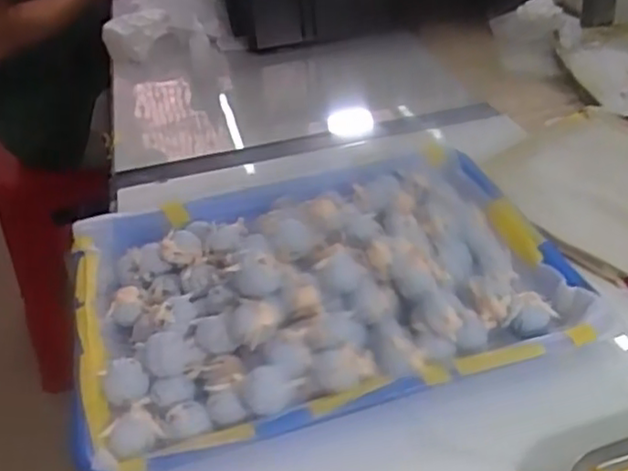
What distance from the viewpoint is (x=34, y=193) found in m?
1.308

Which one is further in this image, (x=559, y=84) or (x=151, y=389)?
(x=559, y=84)

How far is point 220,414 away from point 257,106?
674 millimetres

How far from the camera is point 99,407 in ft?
1.355

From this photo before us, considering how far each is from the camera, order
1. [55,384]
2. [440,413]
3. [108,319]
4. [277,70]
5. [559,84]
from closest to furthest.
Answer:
[440,413]
[108,319]
[559,84]
[277,70]
[55,384]

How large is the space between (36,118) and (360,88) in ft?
1.917

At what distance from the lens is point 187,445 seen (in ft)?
1.256

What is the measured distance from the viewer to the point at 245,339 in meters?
0.413

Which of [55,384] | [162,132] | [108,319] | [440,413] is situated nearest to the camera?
[440,413]

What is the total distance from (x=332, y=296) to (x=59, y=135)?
3.005 feet

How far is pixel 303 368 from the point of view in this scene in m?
0.398

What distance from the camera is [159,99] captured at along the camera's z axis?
3.347 feet

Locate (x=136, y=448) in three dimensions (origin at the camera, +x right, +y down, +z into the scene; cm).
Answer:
(-9.7, 11.7, 38.6)

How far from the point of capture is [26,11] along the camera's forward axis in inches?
41.93

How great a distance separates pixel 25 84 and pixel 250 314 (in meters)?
0.923

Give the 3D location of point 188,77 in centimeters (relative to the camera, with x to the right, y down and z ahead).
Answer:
(-17.2, -21.7, 94.7)

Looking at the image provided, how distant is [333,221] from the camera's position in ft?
1.593

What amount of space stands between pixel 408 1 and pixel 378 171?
0.458 metres

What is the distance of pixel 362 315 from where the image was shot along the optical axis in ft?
1.438

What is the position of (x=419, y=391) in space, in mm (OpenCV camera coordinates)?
(62, 91, 400)

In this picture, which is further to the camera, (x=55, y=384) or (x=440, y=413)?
(x=55, y=384)

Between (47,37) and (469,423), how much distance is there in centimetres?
91.7
